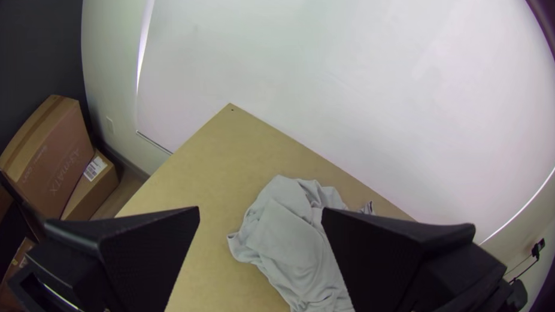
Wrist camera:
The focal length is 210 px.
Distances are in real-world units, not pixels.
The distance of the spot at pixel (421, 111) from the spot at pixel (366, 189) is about 296 millimetres.
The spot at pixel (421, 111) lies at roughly 442 millimetres from the camera.
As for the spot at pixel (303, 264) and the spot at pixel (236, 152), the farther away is the spot at pixel (236, 152).
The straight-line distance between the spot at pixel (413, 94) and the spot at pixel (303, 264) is 466 millimetres.
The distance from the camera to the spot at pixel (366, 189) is 606 millimetres.
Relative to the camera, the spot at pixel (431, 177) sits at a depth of 539 millimetres.
